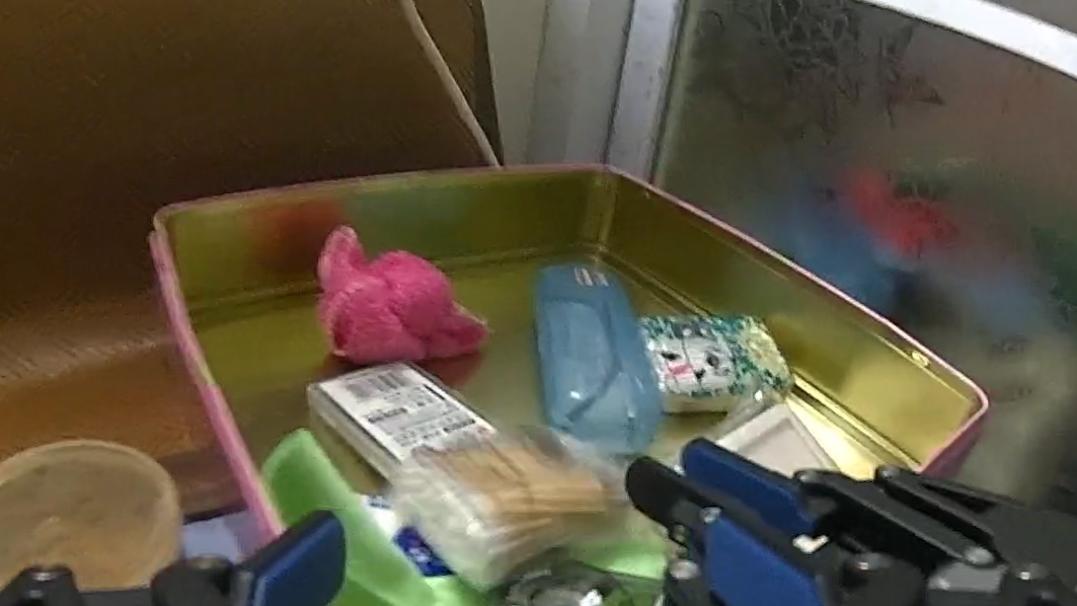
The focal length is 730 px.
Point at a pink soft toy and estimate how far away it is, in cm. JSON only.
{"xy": [391, 308], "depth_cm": 33.2}
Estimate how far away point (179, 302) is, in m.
0.26
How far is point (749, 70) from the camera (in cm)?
46.6
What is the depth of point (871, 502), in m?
0.19
